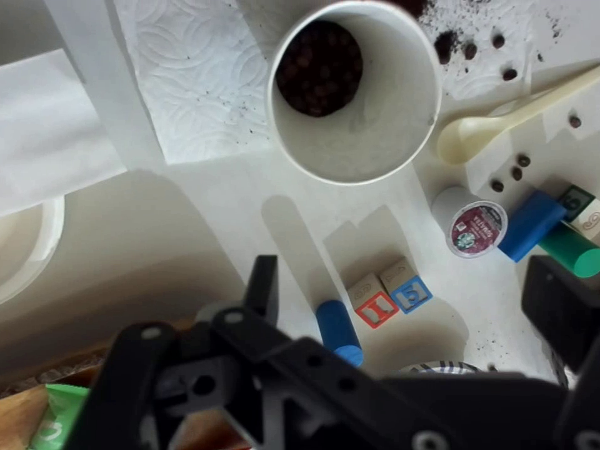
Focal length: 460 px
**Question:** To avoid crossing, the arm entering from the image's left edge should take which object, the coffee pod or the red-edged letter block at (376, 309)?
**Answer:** the red-edged letter block

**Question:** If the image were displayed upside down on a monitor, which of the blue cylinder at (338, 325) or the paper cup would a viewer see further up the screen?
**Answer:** the blue cylinder

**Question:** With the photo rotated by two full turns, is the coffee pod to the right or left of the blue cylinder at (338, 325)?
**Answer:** right

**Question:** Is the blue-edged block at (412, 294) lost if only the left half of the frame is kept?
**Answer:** yes

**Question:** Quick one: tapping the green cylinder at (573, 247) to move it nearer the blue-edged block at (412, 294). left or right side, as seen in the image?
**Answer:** right

